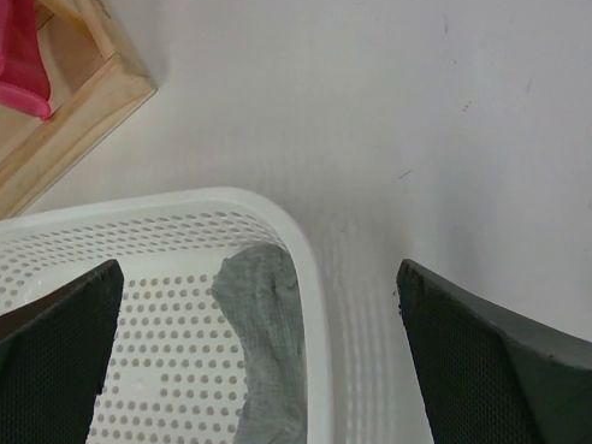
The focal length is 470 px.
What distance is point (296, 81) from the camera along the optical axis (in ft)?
1.289

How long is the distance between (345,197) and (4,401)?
0.938 ft

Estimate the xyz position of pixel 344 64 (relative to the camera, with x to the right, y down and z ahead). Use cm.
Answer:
(3.9, -12.8, 37.9)

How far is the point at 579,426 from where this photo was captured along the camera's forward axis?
2.64 inches

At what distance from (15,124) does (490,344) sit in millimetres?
580

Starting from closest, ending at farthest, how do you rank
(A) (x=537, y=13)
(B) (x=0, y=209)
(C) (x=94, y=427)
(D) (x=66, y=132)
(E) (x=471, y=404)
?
(E) (x=471, y=404) < (A) (x=537, y=13) < (C) (x=94, y=427) < (D) (x=66, y=132) < (B) (x=0, y=209)

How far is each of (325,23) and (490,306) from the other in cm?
34.8

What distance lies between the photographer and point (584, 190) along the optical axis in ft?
0.957

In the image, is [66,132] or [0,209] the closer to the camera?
[66,132]

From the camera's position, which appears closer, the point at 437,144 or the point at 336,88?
the point at 437,144

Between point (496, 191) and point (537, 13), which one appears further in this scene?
point (537, 13)

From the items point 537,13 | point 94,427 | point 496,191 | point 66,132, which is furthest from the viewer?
point 66,132

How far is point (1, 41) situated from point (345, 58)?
0.293 meters

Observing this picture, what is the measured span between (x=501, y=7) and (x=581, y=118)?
0.340 ft

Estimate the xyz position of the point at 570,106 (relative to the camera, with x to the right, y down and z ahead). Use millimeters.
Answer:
(175, -74, 307)

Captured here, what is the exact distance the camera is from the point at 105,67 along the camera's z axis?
0.411m

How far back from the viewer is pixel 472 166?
0.319 meters

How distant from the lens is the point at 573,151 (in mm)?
299

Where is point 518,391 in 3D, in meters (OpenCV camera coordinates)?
(0.037, 0.028, 0.082)

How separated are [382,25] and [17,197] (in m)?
0.389

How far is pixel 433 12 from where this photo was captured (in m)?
0.363

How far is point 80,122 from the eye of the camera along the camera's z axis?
0.431m

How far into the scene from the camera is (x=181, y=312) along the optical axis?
14.45 inches
